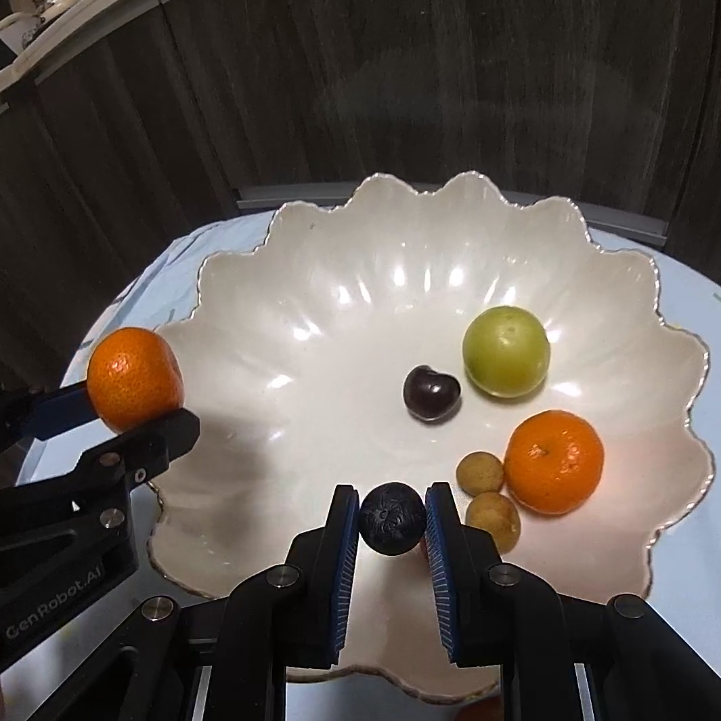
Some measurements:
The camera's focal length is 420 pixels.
true distance the red fruit at (x=479, y=714) to the small mandarin at (x=555, y=460) = 0.120 meters
spatial distance the dark cherry at (x=432, y=392) to the small dark round fruit at (x=391, y=517) = 0.106 meters
the large mandarin at (x=133, y=378) compared to the dark cherry at (x=432, y=392), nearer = The large mandarin
the green fruit at (x=508, y=352) grasp width = 0.047 meters
farther target (the small dark round fruit at (x=391, y=517), the green fruit at (x=508, y=352)) = The green fruit
depth order the small mandarin at (x=555, y=460) vs the white scalloped bowl at (x=317, y=300) - farther = The white scalloped bowl
